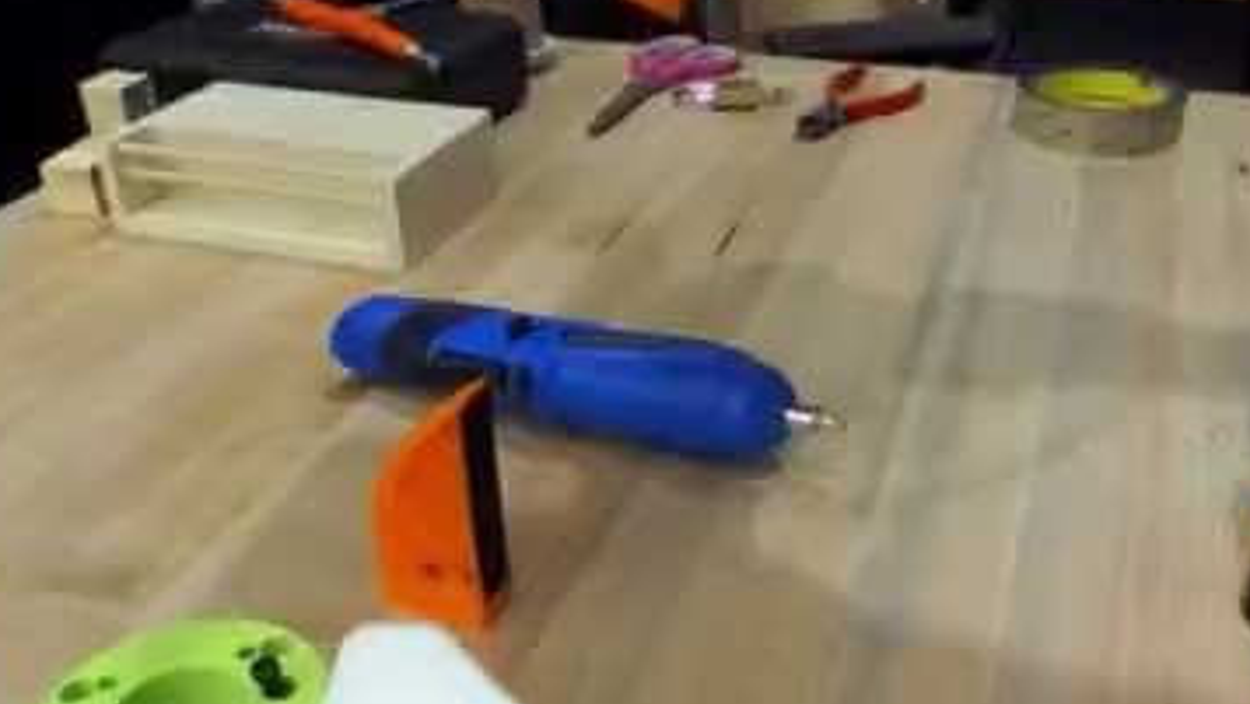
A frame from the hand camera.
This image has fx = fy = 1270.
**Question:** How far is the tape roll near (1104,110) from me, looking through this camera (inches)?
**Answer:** Looks like 30.7 inches.

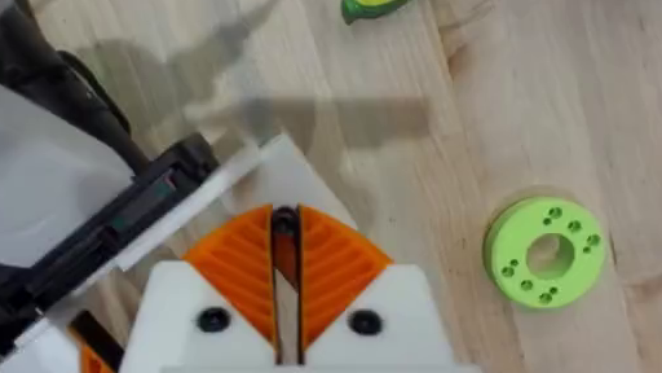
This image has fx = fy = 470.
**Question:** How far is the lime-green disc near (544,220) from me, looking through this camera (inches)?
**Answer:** Looks like 14.5 inches.

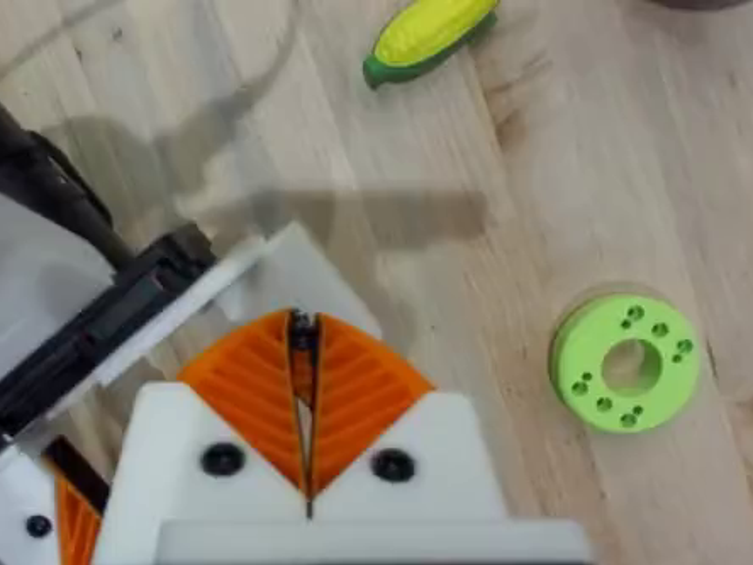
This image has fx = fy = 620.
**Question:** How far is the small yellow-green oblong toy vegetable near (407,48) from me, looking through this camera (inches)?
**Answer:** Looks like 13.8 inches.

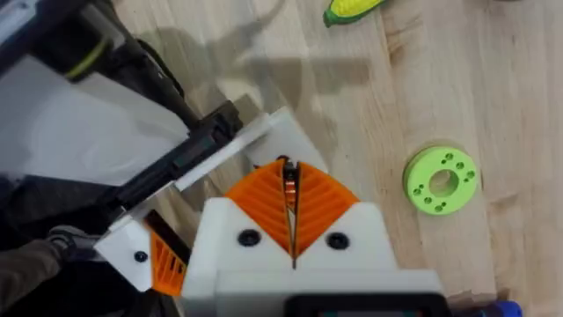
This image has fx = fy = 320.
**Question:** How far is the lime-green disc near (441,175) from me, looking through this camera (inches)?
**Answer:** Looks like 16.4 inches.

